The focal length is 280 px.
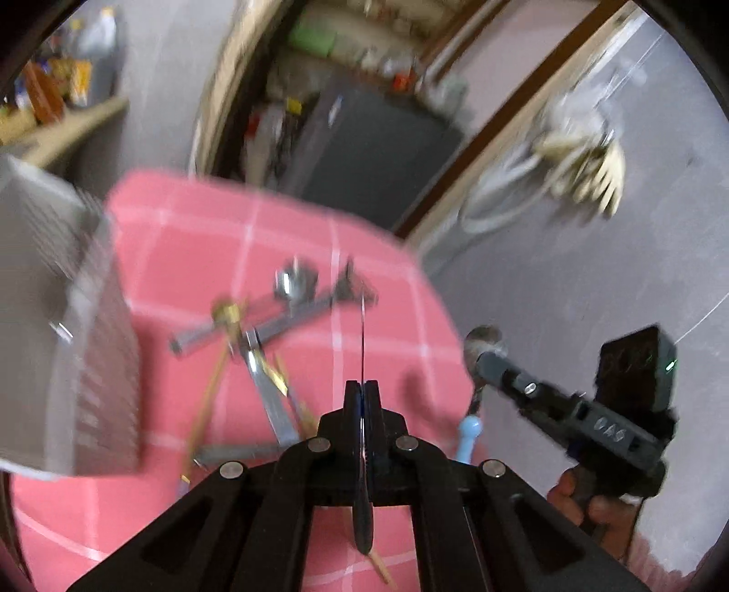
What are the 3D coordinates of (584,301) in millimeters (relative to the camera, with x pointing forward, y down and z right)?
(488, -36, 509)

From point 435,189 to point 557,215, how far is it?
0.39 metres

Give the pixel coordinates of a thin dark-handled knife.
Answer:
[362,328]

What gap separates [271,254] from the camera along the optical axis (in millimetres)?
274

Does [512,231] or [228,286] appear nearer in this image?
[228,286]

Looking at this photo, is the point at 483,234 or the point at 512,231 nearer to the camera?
the point at 512,231

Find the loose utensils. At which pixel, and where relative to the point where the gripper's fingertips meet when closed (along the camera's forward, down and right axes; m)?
[269, 328], offset (0.093, -0.026, -0.075)

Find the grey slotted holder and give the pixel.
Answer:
(91,364)

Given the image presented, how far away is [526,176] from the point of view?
605mm

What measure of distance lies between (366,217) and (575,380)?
104.5 centimetres

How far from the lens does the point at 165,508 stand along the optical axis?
0.12 meters

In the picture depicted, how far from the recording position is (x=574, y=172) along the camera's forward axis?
46.5 centimetres

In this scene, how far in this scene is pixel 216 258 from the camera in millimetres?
241

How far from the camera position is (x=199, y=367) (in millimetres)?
196

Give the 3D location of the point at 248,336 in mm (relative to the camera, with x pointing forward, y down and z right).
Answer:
(210, 15, -89)

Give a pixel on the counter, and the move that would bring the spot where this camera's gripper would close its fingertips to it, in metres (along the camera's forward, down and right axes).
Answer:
[387, 281], offset (0.200, -0.077, 0.033)

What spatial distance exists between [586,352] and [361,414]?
2.029ft

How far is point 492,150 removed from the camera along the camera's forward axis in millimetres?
615

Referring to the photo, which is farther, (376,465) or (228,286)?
(228,286)

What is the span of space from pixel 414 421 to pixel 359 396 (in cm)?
16.1

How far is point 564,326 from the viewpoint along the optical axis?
52.8 centimetres
